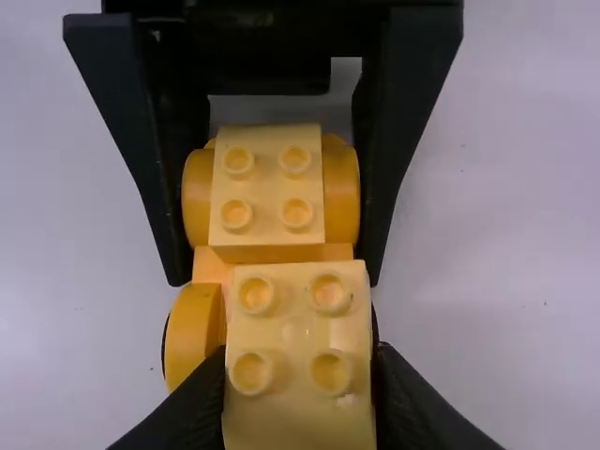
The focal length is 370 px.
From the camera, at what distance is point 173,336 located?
0.09 meters

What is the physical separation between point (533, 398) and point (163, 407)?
11.6 centimetres

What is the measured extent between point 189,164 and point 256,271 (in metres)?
0.04

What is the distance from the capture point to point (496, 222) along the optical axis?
0.456 ft

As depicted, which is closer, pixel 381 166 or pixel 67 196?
pixel 381 166

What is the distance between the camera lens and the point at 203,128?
0.430 ft

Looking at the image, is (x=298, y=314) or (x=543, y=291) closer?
(x=298, y=314)

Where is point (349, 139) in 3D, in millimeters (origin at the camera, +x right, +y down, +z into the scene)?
(20, -38, 156)

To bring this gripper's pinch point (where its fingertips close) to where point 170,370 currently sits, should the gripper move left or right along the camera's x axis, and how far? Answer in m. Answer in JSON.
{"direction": "left", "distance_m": 0.032}

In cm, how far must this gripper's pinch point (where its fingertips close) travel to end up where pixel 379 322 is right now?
4.3

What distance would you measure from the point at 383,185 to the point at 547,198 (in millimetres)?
82

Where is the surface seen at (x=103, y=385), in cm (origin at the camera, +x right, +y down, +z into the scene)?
(-6.9, 5.5, 12.7)

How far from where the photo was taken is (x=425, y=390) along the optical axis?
6.7 cm

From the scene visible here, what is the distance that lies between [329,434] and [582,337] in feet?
0.33

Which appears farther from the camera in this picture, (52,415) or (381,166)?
(52,415)

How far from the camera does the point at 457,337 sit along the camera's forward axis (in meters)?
0.13

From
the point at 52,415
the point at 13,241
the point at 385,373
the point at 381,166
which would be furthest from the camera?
the point at 13,241

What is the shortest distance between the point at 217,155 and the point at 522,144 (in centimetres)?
12.5

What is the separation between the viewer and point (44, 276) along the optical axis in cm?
14.3

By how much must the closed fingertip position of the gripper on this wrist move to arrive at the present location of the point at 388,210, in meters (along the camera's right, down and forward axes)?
(0.025, -0.040, 0.013)

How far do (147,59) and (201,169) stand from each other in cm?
2.9

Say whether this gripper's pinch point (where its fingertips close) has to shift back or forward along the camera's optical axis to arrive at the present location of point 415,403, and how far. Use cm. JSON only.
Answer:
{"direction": "back", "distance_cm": 3.2}

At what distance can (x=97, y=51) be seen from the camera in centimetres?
8.5

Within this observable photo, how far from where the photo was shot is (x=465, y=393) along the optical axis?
0.12m

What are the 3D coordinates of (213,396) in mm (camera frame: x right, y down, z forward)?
(-17, 33, 72)

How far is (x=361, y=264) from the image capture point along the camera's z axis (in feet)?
0.30

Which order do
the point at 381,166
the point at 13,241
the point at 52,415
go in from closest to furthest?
the point at 381,166 → the point at 52,415 → the point at 13,241
